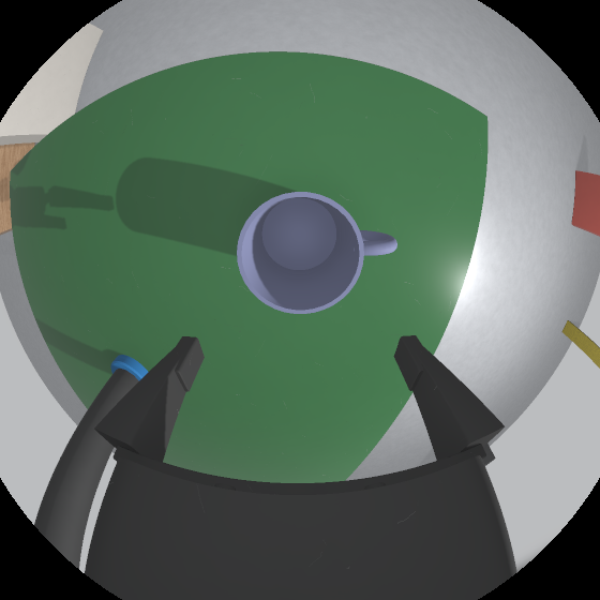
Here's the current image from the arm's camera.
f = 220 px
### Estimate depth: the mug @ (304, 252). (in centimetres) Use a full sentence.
The estimated depth of the mug @ (304, 252) from the camera is 20.6 centimetres.

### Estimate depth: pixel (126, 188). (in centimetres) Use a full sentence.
The estimated depth of pixel (126, 188) from the camera is 16.7 centimetres.

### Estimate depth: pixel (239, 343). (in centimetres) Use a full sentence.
The estimated depth of pixel (239, 343) from the camera is 25.9 centimetres.

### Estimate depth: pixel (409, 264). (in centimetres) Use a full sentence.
The estimated depth of pixel (409, 264) from the camera is 21.5 centimetres.

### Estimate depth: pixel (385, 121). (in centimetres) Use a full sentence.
The estimated depth of pixel (385, 121) from the camera is 14.8 centimetres.

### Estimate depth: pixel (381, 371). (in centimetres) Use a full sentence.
The estimated depth of pixel (381, 371) from the camera is 28.6 centimetres.

